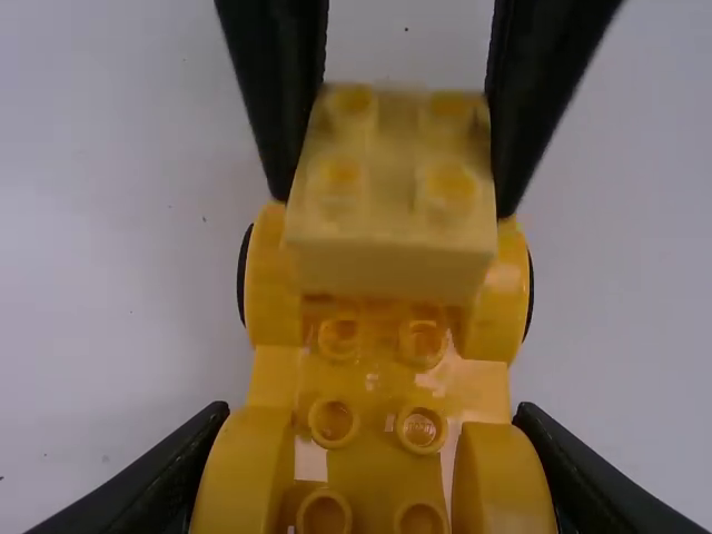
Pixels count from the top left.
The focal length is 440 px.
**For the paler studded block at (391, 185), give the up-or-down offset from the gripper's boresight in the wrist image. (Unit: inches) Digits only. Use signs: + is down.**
-2.1

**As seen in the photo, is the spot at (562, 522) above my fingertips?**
no

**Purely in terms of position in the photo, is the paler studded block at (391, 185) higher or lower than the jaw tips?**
higher

